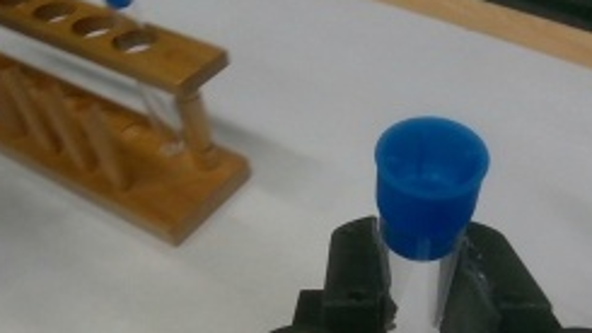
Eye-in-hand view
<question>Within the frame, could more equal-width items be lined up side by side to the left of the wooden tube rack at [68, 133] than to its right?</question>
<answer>no</answer>
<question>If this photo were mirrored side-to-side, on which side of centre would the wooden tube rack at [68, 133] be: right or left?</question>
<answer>right</answer>
